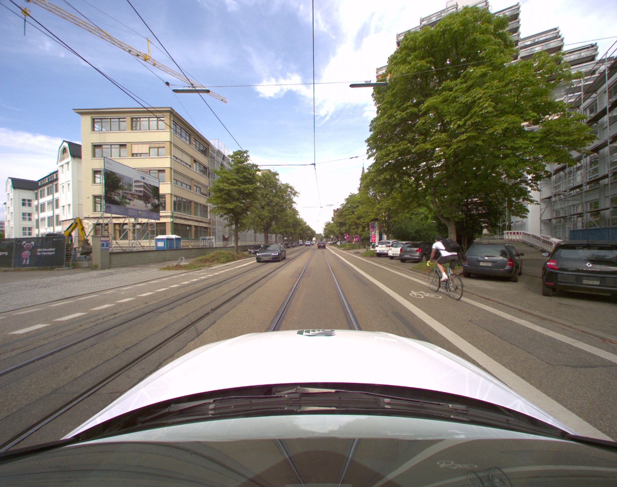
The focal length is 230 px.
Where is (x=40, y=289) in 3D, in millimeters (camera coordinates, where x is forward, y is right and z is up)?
(8413, -9938, -1722)

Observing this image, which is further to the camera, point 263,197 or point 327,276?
point 263,197

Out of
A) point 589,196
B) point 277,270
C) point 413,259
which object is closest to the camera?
point 277,270

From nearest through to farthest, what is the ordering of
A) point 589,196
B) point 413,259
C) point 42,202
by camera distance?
1. point 413,259
2. point 589,196
3. point 42,202

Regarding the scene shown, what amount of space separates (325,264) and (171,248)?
15.5 metres

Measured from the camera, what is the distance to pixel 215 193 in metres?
24.1

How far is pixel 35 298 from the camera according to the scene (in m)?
7.06

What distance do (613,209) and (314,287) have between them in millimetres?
21420

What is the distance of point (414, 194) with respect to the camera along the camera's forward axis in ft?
56.4

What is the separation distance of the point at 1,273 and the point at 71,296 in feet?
36.6

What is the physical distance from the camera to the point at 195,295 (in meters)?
6.75

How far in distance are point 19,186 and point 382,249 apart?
327 feet

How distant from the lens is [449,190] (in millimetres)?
12525

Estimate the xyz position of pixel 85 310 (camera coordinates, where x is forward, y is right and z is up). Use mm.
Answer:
(5436, -5354, -1584)

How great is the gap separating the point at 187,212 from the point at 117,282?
121 ft

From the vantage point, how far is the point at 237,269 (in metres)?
14.0

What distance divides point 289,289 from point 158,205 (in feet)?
57.7

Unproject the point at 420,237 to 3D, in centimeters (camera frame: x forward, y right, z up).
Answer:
(2739, 1271, 58)

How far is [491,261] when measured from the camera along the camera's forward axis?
27.7ft

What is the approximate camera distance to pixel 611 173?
44.5 feet

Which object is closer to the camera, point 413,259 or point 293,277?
point 293,277

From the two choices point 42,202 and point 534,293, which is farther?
point 42,202

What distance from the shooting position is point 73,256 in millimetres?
14238
